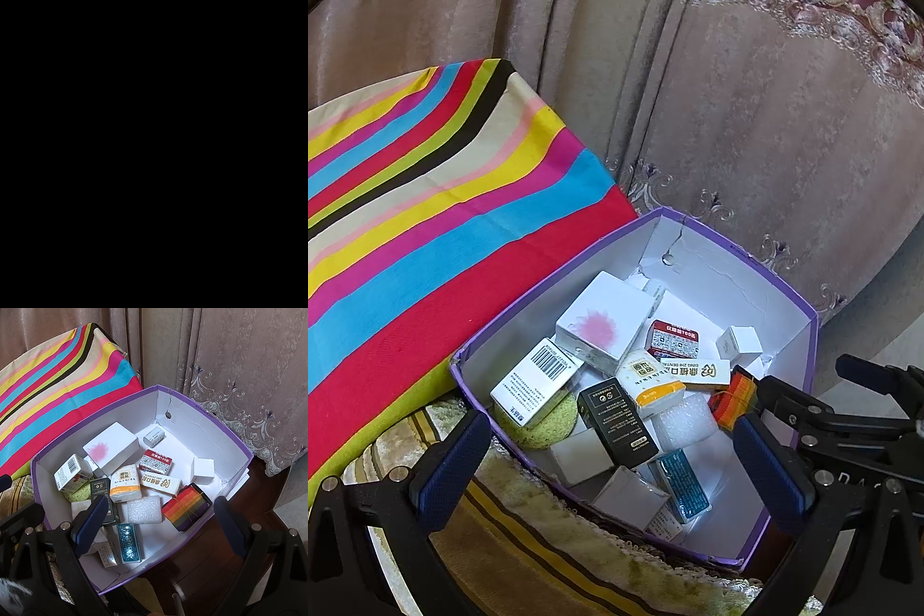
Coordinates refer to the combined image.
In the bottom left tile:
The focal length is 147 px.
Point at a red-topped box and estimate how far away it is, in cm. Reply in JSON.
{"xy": [156, 461], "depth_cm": 29.2}
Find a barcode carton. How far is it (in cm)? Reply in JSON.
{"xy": [70, 476], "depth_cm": 22.1}
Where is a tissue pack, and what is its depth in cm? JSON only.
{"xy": [126, 483], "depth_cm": 24.3}
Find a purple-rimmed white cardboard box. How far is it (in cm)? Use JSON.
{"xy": [230, 433], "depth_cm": 22.9}
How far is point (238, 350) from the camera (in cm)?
52.1
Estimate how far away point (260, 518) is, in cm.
70.5
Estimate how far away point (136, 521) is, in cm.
23.4
